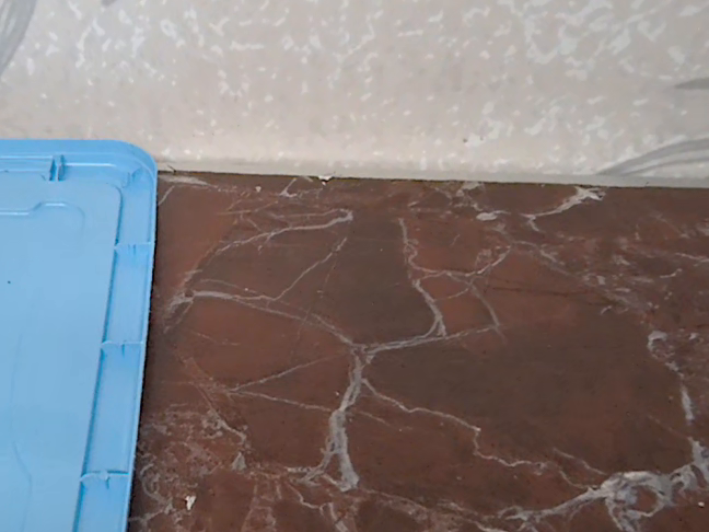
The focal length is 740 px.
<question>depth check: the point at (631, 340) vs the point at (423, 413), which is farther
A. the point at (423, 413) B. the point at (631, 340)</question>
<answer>B.</answer>
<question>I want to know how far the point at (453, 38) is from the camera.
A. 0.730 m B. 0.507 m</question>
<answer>B.</answer>
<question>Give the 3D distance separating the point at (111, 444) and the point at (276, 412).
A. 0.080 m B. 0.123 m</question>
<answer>A.</answer>
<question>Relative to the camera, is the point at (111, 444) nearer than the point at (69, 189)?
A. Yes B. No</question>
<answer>A.</answer>
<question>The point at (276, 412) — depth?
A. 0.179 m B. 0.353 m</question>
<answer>B.</answer>
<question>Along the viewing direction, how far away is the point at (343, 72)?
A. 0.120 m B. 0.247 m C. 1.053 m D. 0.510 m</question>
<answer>D.</answer>
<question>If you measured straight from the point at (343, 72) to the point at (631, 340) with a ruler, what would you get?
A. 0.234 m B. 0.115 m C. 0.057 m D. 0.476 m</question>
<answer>A.</answer>
